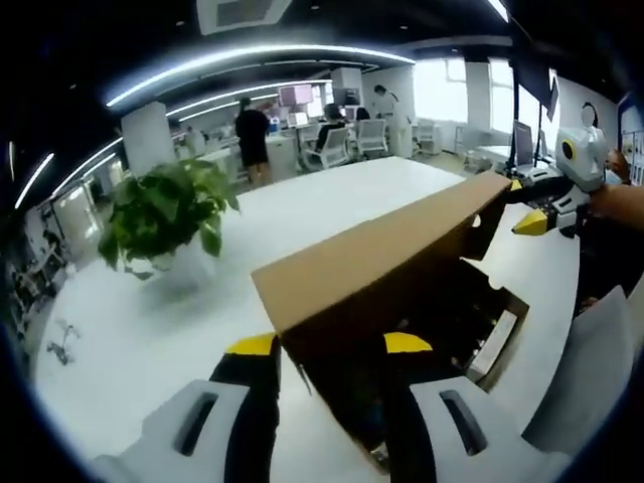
Prompt: Can you tell me which is farther away, the spot at (155, 261) or the spot at (260, 223)?
Response: spot at (260, 223)

Prompt: Estimate the distance that separates the spot at (155, 261) and the spot at (272, 225). (Unit: cm) Digits only.
Response: 38.2

Prompt: i need the depth for the spot at (467, 165)
(Unit: cm) Digits only.
Response: 221.1

Prompt: When you look at this photo, can you tell me which of the two, the spot at (499, 285) or the spot at (272, 225), is positioned farther away from the camera that took it?
Response: spot at (272, 225)

Prompt: Along the viewing direction, how far away is the spot at (283, 367)? (Unit: cm) Digits only.
Response: 27.9

Prompt: Is the spot at (186, 253) out past 50cm from the camera? (yes/no)
Response: No

Prompt: How much is the distance from the spot at (186, 253) to the spot at (499, 285)? (Unit: cm) Digits only.
Response: 67.5

Prompt: Tell me the distance between the spot at (283, 367) and the spot at (467, 165). (Unit: cm) Digits only.
Response: 290.9

